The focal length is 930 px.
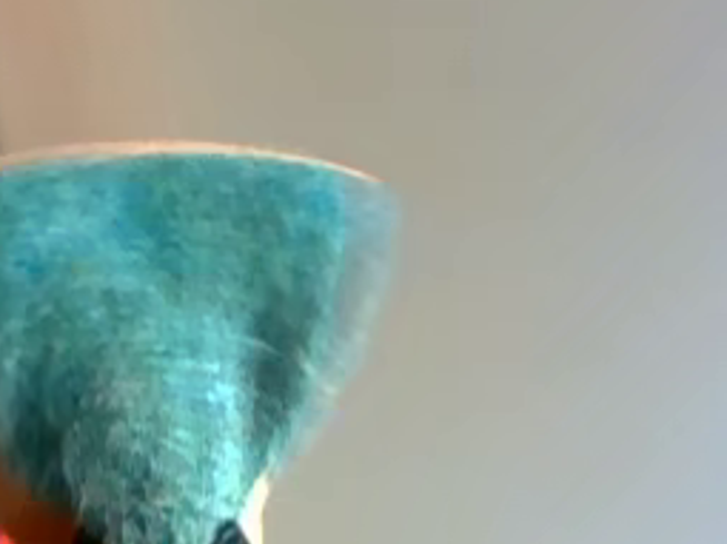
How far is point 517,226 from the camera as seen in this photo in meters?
0.473

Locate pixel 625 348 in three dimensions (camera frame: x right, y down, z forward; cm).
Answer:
(12.8, 3.8, 50.6)

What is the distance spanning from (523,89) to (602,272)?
4.08 inches

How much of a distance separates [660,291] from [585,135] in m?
0.093

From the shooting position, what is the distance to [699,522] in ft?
1.843

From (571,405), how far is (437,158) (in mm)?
161

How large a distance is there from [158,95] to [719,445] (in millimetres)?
345

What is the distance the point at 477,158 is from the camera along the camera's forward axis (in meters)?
0.455

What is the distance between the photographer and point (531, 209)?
0.467m

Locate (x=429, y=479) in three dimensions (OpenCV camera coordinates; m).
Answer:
(0.035, 0.120, 0.558)

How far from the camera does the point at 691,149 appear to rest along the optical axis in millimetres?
450

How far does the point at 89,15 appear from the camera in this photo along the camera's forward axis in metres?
0.411

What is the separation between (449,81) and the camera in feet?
1.432

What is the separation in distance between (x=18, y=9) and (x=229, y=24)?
0.369ft

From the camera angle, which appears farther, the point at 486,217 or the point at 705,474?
the point at 705,474

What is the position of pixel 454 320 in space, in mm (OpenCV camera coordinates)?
(44, 25, 501)

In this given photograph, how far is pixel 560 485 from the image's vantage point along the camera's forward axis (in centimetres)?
55.4

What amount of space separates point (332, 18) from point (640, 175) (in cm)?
15.8

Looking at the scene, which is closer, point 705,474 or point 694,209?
point 694,209

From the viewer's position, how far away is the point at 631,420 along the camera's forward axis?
1.736 ft
